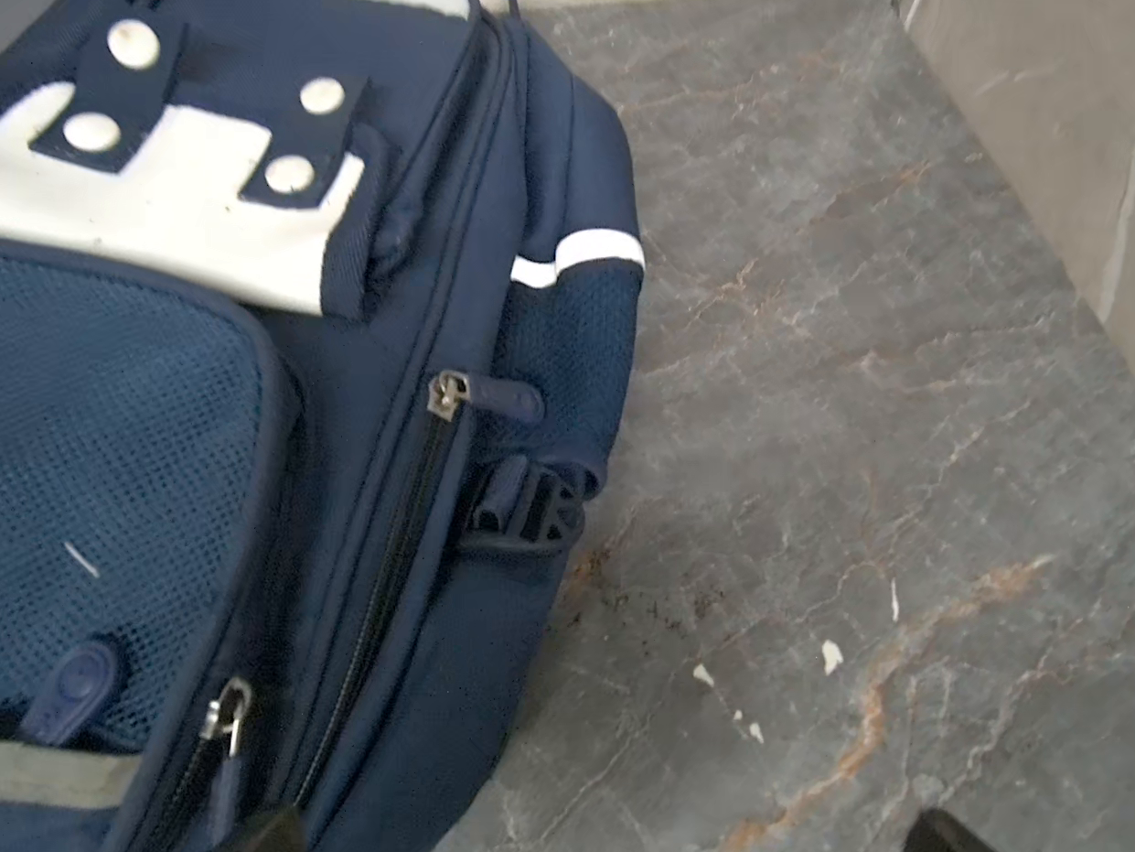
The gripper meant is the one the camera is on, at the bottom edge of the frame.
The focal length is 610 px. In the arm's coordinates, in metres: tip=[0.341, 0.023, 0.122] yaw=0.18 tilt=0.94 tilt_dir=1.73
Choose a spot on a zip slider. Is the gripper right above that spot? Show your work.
Zip slider: pixel (448, 393)
Going straight down, the gripper lands at: (589, 828)
Offset right in the image ≈ -0.045 m
Offset up in the image ≈ 0.110 m
Image right, in the arm's axes = (cos(yaw), sin(yaw)) = (cos(0.18), sin(0.18)) = (0.984, 0.179)
Image up, in the arm's axes = (-sin(yaw), cos(yaw)) = (-0.179, 0.984)
Move = offset right × image right + offset up × image up = -0.045 × (0.984, 0.179) + 0.110 × (-0.179, 0.984) = (-0.064, 0.100) m
New position = tip + move = (0.341, 0.023) + (-0.064, 0.100) = (0.277, 0.123) m
Distance to move = √((-0.064)² + 0.100²) = 0.119 m
Lined up (within 0.02 m)? 0.119 ≥ 0.02, so no
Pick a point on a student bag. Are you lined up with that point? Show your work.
Student bag: pixel (50, 412)
Going straight down, the gripper lands at: (589, 828)
Offset right in the image ≈ -0.132 m
Offset up in the image ≈ 0.084 m
Image right, in the arm's axes = (cos(yaw), sin(yaw)) = (cos(0.18), sin(0.18)) = (0.984, 0.179)
Image up, in the arm's axes = (-sin(yaw), cos(yaw)) = (-0.179, 0.984)
Move = offset right × image right + offset up × image up = -0.132 × (0.984, 0.179) + 0.084 × (-0.179, 0.984) = (-0.145, 0.059) m
New position = tip + move = (0.341, 0.023) + (-0.145, 0.059) = (0.196, 0.082) m
Distance to move = √((-0.145)² + 0.059²) = 0.157 m
Lined up (within 0.02 m)? 0.157 ≥ 0.02, so no
